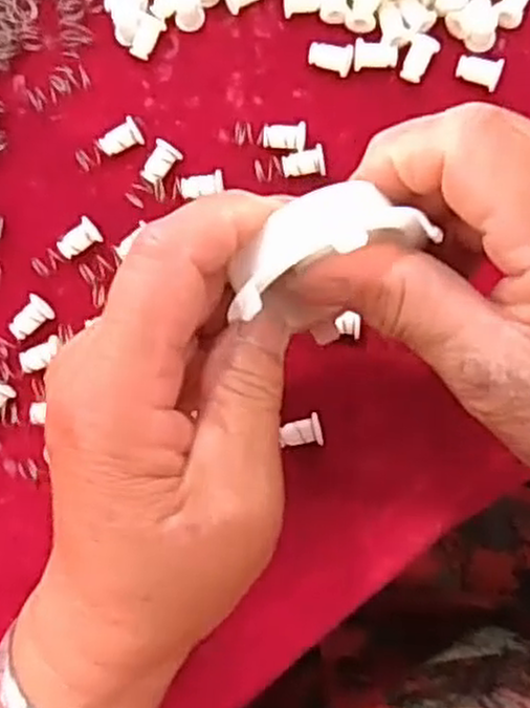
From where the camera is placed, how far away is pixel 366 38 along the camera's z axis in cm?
30.5

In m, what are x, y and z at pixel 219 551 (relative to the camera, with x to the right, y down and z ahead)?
(-0.011, 0.047, 0.191)

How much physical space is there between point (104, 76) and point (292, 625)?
8.71 inches

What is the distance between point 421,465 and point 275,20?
18.0 centimetres

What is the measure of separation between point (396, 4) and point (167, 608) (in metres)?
0.235

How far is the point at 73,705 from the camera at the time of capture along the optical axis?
207 millimetres

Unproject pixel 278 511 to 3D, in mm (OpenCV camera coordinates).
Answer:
(3, 39, 200)

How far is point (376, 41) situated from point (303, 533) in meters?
0.187

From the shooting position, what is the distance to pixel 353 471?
0.295 metres

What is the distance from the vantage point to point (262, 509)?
0.195 metres

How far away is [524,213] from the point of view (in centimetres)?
18.4

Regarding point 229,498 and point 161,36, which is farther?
point 161,36

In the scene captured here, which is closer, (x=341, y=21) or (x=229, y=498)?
(x=229, y=498)

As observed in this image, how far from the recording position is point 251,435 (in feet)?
0.651

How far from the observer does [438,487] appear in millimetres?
290

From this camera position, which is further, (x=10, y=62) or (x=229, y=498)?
(x=10, y=62)

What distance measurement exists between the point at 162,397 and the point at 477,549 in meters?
0.308

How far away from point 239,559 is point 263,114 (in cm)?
18.2

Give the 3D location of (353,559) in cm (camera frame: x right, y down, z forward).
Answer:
(3.1, 7.3, 29.0)

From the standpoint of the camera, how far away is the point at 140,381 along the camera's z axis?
181 millimetres

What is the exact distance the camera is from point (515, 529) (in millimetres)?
424
